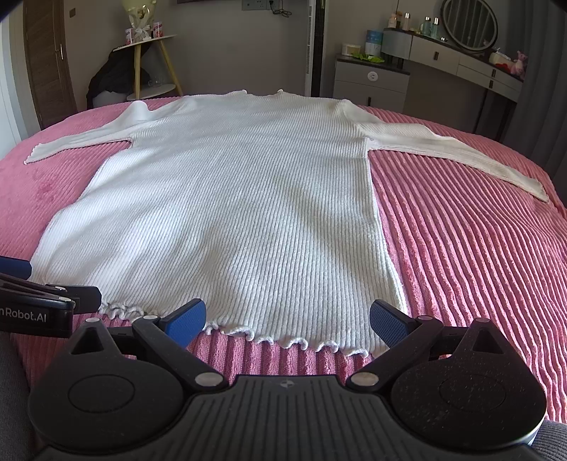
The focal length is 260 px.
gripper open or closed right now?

It's open, with the two jaws spread apart.

Along the viewing direction, how far away is the yellow-legged side table seen at x=152, y=64?

157.3 cm

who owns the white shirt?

can't tell from a photo

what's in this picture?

A white long-sleeved top is spread out on a pink ribbed bedspread, with black gripper jaws in front and a small side table, drawers and a vanity with a mirror behind.

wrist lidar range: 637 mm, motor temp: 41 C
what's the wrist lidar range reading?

The wrist lidar reads 637 mm.

Is pixel x=412, y=79 at less than 60 cm from the camera?

No

What's the distance from my viewpoint to the pink bedspread seen at x=478, y=266?

23.6 cm

